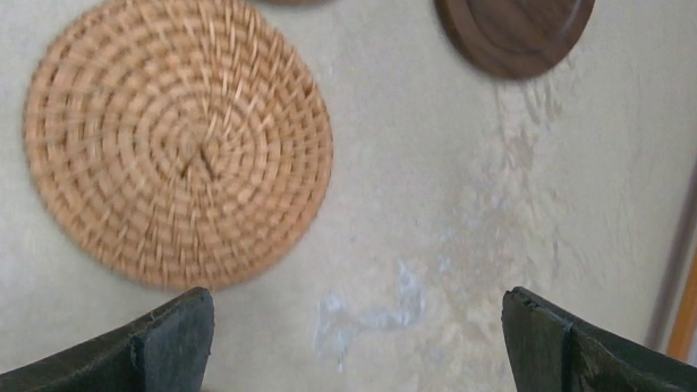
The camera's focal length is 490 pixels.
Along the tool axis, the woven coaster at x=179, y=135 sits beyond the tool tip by 4.7 cm.
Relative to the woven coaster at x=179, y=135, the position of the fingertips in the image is lower.
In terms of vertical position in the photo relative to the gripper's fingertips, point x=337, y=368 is further down.
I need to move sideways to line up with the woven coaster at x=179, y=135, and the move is 5.8 cm left.
